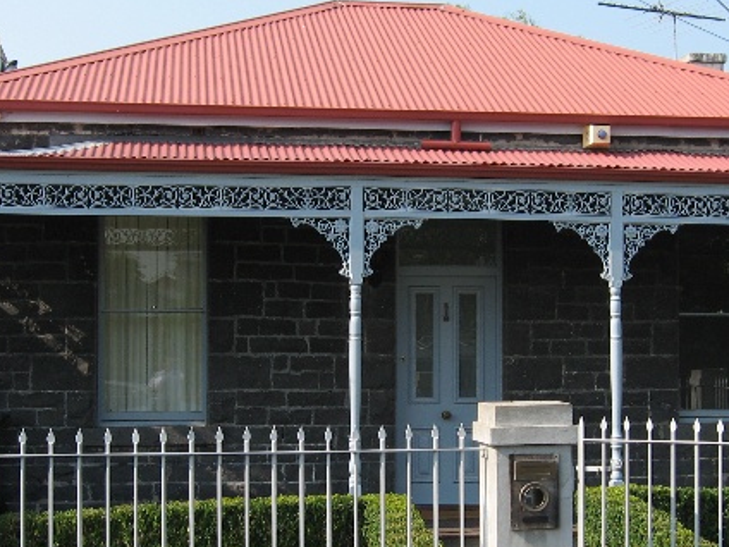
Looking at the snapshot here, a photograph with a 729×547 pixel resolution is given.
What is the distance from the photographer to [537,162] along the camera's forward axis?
12.3m

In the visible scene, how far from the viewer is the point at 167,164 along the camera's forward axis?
1133cm

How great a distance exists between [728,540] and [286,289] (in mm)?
4493

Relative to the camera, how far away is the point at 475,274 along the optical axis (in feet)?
43.7

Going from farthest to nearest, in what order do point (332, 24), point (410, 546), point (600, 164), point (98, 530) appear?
point (332, 24), point (600, 164), point (98, 530), point (410, 546)

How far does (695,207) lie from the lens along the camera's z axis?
39.1 ft

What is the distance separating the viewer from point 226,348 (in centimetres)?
1287

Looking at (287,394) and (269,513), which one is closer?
(269,513)

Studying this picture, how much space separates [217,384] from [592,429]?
3.50m

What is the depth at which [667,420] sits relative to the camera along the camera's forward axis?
13119 millimetres

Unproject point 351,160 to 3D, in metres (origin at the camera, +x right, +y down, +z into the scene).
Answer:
(-0.10, -0.92, 11.73)

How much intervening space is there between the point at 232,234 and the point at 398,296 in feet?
5.29

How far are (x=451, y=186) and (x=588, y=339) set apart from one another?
243cm

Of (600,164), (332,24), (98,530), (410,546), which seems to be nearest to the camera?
(410,546)

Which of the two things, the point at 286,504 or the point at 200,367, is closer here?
the point at 286,504

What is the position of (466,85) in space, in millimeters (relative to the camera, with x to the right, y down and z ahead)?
(1042, -1917, 14534)

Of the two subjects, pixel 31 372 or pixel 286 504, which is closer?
pixel 286 504

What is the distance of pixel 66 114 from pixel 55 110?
97 millimetres

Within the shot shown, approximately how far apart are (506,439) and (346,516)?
3.78 m

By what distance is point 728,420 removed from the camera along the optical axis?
43.6 ft

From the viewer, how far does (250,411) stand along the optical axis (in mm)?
12860

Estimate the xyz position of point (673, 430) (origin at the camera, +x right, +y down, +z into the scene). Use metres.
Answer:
(1.62, 0.83, 7.41)

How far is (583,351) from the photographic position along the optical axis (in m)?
13.2
